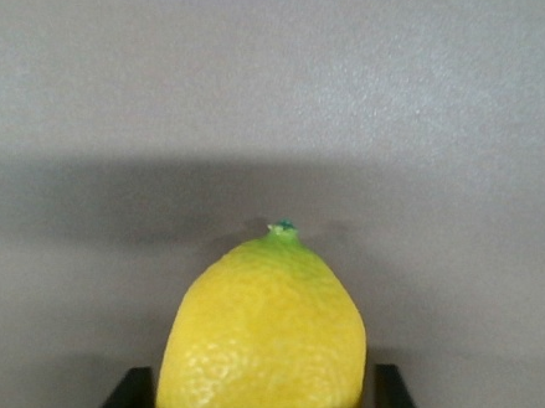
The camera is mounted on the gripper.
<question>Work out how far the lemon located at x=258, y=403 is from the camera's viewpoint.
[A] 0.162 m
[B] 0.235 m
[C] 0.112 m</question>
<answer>[C]</answer>
